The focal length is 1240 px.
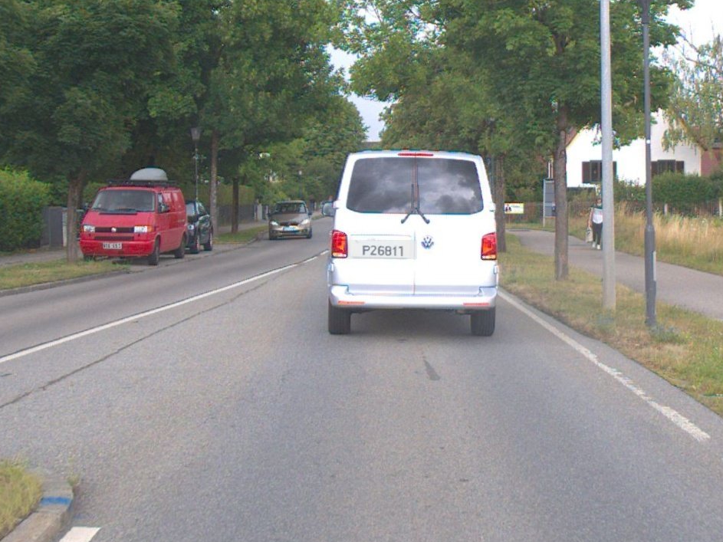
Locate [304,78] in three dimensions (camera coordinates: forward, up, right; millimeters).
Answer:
(48115, 7154, -2196)

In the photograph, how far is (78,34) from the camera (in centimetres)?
2509

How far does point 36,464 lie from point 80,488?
489 mm

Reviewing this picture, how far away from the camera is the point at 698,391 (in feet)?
32.5

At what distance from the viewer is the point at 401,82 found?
33.5m

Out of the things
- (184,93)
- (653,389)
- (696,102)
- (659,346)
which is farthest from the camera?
(696,102)

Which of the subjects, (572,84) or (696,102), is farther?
(696,102)

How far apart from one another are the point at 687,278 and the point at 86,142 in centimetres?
1248

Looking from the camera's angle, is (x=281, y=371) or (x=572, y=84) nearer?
(x=281, y=371)

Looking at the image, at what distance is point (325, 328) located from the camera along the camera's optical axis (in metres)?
14.5

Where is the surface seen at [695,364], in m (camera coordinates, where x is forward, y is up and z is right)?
(11.04, -0.80, 3.01)

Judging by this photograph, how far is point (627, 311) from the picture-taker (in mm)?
16057

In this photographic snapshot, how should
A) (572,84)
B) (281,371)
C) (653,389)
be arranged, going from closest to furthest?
1. (653,389)
2. (281,371)
3. (572,84)

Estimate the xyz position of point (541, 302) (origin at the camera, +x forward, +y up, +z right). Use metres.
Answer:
(17.76, -0.44, 2.59)

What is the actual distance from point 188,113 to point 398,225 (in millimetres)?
33138

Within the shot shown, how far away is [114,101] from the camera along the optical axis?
2674cm

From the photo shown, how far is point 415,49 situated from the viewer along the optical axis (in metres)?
31.2

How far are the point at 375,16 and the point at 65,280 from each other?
39.1 ft

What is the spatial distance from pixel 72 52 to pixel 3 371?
15.1 m

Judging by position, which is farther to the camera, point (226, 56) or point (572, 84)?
point (226, 56)

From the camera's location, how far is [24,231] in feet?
121

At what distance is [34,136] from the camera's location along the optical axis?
25.3 meters

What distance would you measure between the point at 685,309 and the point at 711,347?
14.7 feet
